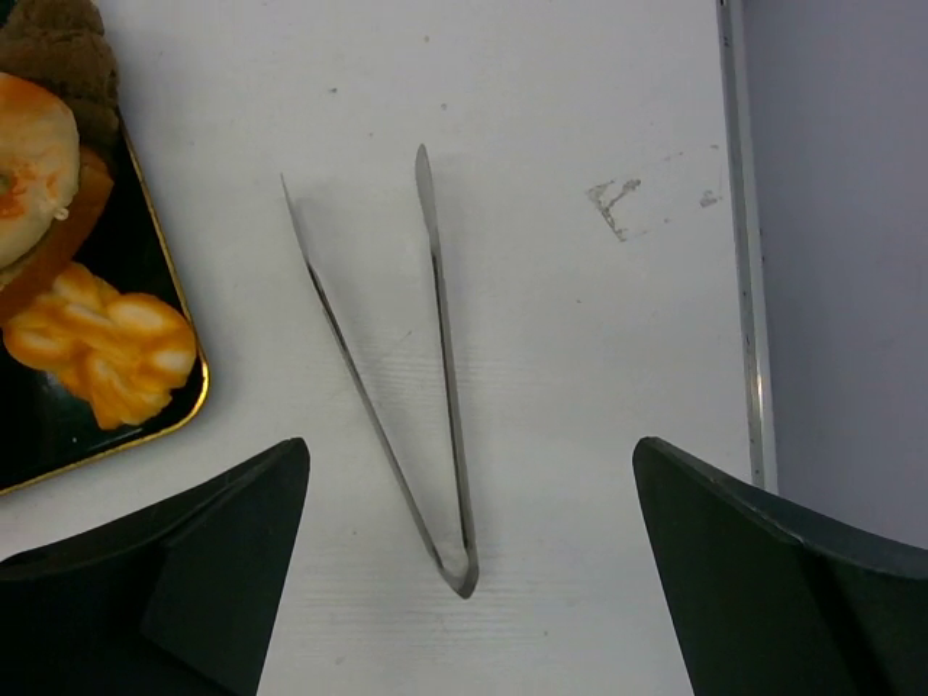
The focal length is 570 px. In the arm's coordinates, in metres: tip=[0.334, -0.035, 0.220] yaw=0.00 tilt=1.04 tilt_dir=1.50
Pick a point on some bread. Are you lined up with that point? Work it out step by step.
Bread: pixel (102, 348)
Where the gripper would land if lowered vertically: (435, 439)
Offset right in the image ≈ -0.183 m
Offset up in the image ≈ 0.048 m
Image right, in the arm's axes = (cos(yaw), sin(yaw)) = (cos(0.00), sin(0.00)) = (1.000, 0.000)
Image up, in the arm's axes = (-sin(yaw), cos(yaw)) = (0.000, 1.000)
Move = offset right × image right + offset up × image up = -0.183 × (1.000, 0.000) + 0.048 × (0.000, 1.000) = (-0.183, 0.048) m
Goal = tip + move = (0.334, -0.035) + (-0.183, 0.048) = (0.151, 0.013) m
Distance to move = √((-0.183)² + 0.048²) = 0.189 m
Lined up (within 0.02 m)? 0.189 ≥ 0.02, so no
